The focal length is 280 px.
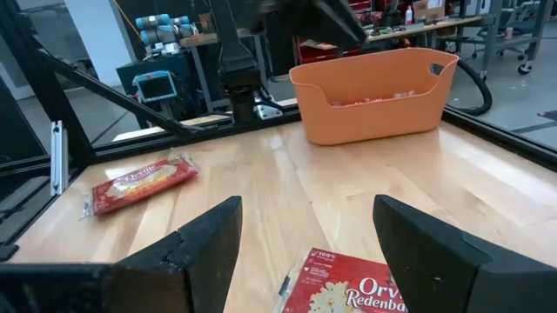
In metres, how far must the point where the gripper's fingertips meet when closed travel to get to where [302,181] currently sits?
0.305

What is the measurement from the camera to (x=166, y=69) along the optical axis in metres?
2.354

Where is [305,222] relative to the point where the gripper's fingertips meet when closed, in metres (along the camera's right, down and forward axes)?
(0.020, 0.058, 0.224)

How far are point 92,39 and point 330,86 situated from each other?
4.967 metres

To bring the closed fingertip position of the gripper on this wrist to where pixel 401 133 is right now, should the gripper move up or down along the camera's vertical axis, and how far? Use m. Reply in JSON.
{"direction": "up", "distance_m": 0.060}

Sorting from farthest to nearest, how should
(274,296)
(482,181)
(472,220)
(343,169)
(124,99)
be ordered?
(124,99) > (343,169) > (482,181) > (472,220) > (274,296)

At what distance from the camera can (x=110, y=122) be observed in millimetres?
3345

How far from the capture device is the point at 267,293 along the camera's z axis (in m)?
0.256

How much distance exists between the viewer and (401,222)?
8.5 centimetres

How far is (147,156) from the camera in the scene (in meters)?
0.586

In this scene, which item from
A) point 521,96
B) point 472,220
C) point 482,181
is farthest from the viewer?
point 521,96

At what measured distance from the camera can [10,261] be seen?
0.355 m

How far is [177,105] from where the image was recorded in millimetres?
2489

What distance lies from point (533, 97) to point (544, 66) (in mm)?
1128

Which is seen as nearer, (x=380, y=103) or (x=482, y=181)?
(x=482, y=181)

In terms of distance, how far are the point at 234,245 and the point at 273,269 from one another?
0.669 ft

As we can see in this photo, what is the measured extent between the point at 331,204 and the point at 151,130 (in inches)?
22.01

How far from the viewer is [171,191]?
0.448 metres

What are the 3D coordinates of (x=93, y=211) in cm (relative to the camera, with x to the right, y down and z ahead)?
(-27.7, 8.0, 41.4)

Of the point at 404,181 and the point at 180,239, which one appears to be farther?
the point at 404,181

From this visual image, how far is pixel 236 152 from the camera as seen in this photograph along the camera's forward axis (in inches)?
21.23

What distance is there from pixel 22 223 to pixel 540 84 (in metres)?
3.864

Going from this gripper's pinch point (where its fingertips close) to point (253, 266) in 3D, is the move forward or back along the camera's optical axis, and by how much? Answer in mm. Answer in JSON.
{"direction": "forward", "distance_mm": 178}

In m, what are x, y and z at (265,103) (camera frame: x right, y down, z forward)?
(-0.034, -0.124, 0.638)

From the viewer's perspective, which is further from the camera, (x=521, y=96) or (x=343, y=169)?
(x=521, y=96)

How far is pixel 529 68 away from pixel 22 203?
14.205 feet

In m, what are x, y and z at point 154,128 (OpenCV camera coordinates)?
(-0.328, -0.077, 0.732)
